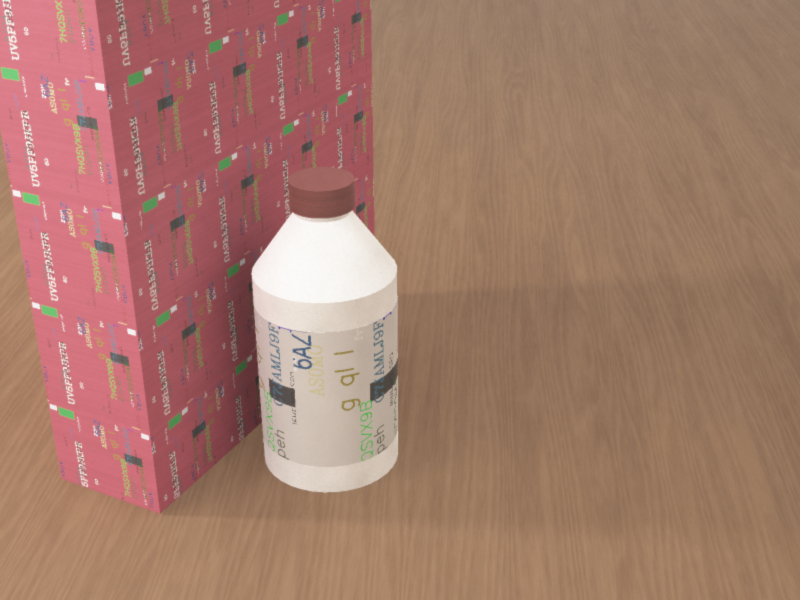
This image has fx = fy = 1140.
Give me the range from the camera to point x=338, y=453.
Approximately 53.9 centimeters.
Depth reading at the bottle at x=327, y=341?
About 51.0 centimeters from the camera.
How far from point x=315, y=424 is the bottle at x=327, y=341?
It comes to 4.5 centimeters.
